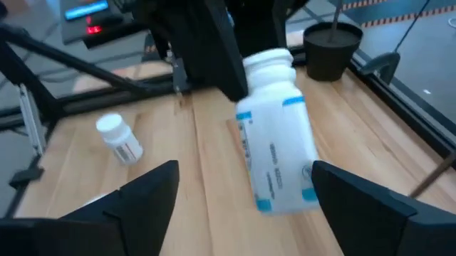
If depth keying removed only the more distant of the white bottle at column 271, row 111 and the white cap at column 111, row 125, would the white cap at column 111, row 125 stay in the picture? No.
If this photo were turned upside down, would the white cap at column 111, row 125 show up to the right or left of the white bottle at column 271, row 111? Right.
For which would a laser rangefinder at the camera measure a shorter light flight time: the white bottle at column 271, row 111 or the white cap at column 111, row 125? The white bottle.
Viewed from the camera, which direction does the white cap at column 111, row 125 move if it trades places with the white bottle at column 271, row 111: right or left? Right.
